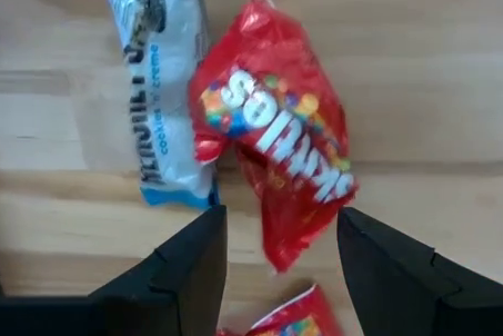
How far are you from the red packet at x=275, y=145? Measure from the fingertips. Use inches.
0.9 in from the fingertips.
